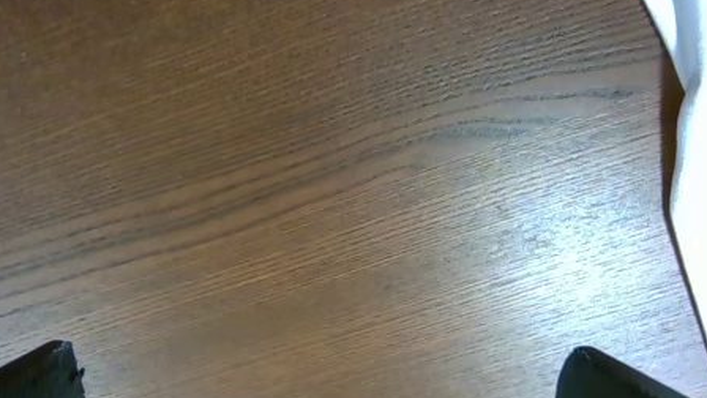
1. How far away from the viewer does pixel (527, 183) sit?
Pixel (527, 183) sits about 23.7 centimeters away.
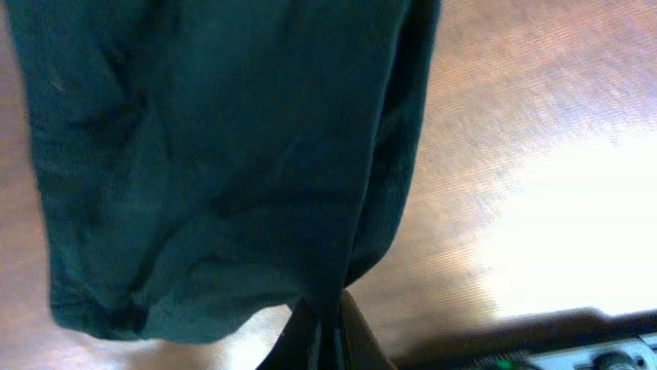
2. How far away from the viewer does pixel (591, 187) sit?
Pixel (591, 187) sits about 26.7 centimeters away.
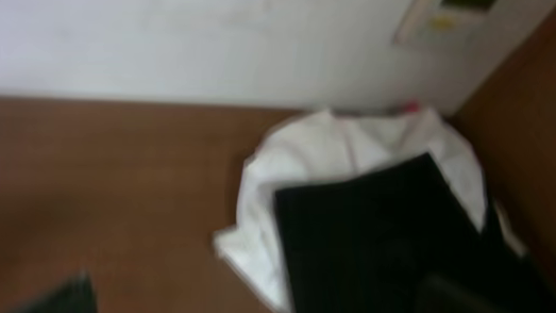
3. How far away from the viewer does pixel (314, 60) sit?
Pixel (314, 60) sits about 48.9 centimeters away.
